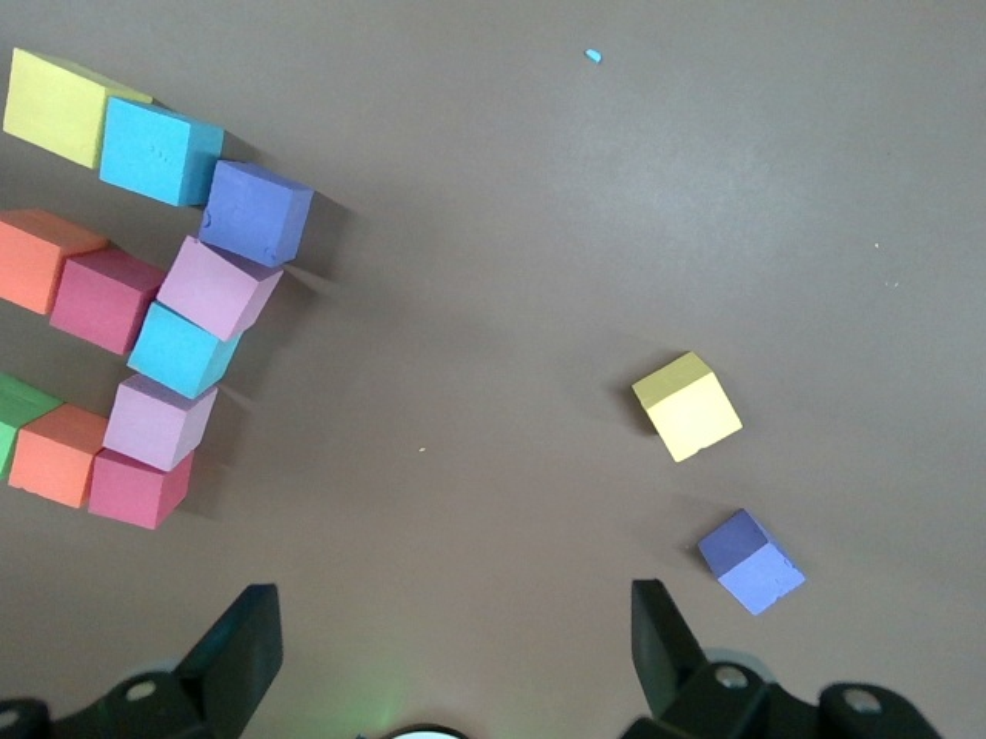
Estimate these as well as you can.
Question: Which half of the photo would a careless crop have to discard to lose the blue block at <254, 216>, left or right?
Answer: Left.

Question: If a detector's box slid from the yellow block at <56, 99> onto the pink block at <217, 288> by mistake, did it slide right or left?
Answer: Right.

Question: If the photo is rotated 180 degrees, on which side of the yellow block at <56, 99> does the blue block at <254, 216> appear, right or left?
Answer: Left.

